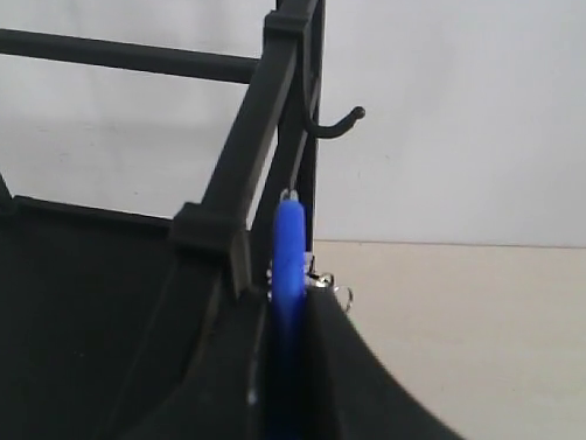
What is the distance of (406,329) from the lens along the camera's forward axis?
0.566 meters

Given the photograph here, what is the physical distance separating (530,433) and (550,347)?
0.090 m

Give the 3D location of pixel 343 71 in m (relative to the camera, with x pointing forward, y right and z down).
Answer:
(0.474, 0.043, -0.124)

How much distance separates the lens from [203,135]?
0.531 meters

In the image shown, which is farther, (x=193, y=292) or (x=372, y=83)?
(x=372, y=83)

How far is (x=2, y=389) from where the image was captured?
0.341 m

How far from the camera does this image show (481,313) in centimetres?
57.7

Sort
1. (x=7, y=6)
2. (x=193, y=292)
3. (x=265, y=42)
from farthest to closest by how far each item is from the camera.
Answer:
1. (x=7, y=6)
2. (x=265, y=42)
3. (x=193, y=292)

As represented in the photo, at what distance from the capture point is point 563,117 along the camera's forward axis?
50.0cm

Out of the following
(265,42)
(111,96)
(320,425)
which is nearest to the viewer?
(320,425)

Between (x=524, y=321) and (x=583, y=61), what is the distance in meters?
0.251

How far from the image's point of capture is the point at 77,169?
57.2 centimetres

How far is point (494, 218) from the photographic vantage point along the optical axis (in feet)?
1.977

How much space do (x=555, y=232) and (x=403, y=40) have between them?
294mm

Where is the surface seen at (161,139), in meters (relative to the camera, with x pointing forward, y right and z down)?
(0.537, -0.124, -0.076)

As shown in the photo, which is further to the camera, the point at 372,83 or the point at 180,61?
the point at 372,83

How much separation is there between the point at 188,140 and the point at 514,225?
34.7 cm

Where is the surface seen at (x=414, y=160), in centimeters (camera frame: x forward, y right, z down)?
(54.6, 11.6, -5.7)

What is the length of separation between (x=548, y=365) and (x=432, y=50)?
304 mm

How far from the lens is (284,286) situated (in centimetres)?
11.2

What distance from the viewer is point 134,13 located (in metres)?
0.439

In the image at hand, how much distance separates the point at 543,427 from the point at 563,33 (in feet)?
1.059
